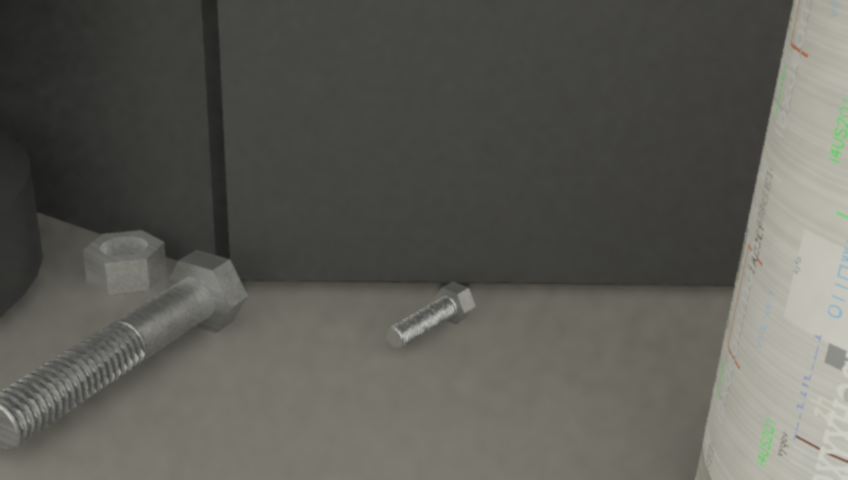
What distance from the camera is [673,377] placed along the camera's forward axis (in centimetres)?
24.4

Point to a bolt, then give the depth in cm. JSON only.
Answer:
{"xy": [123, 345], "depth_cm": 22.3}

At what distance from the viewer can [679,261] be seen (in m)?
0.28

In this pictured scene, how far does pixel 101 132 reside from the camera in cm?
28.6

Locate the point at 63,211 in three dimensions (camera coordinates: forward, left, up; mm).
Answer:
(308, 115, 9)

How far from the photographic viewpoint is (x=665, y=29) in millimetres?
250

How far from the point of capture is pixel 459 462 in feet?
0.69

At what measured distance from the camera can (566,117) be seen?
25.9 cm

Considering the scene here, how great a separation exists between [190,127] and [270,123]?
2.7cm

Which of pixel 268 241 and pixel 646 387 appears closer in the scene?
pixel 646 387

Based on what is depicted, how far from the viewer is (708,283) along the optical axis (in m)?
0.28

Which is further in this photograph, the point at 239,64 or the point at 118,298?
the point at 118,298

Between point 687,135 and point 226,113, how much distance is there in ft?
0.41

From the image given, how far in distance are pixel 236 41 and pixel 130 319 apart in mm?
74

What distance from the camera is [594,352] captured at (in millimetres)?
253

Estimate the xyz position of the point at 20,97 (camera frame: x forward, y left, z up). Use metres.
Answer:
(0.299, 0.125, 0.044)

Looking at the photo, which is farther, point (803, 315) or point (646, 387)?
point (646, 387)

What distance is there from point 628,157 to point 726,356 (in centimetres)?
9.6
